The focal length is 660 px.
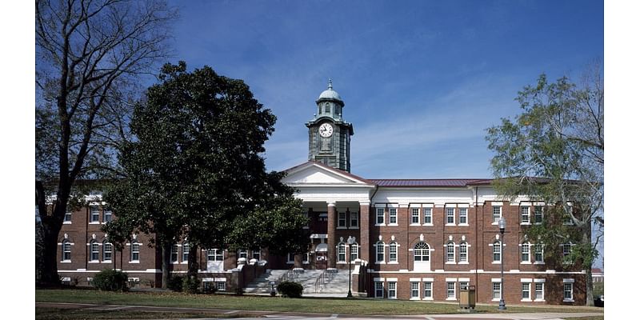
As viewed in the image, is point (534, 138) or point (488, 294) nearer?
point (534, 138)

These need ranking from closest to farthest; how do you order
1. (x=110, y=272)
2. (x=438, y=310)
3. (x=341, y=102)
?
1. (x=438, y=310)
2. (x=110, y=272)
3. (x=341, y=102)

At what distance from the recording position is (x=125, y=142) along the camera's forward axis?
95.7 ft

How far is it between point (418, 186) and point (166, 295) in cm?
2507

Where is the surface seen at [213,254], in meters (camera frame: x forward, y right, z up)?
(47.50, -7.72, -6.85)

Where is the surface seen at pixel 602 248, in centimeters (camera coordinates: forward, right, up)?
(3491, 1502, -469)

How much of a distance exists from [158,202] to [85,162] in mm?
3810

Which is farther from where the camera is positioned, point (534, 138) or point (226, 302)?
point (534, 138)

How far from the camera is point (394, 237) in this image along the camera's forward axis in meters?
47.7

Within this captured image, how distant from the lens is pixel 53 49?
27.4 metres

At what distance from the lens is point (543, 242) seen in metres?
40.7

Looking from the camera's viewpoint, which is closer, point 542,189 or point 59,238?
point 542,189

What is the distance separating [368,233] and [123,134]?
69.5 feet

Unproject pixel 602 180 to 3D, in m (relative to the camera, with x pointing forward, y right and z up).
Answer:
(31.47, 13.50, -0.98)

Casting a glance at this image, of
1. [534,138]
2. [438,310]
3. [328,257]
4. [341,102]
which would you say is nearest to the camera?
[438,310]

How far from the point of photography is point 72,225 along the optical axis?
47.4 meters

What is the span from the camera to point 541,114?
121ft

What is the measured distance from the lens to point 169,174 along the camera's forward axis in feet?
94.6

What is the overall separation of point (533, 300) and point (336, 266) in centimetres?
1387

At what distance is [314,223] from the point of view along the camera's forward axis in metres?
48.8

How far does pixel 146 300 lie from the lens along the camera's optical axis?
2342 cm

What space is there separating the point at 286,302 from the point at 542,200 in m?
20.5

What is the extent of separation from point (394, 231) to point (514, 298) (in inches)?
371
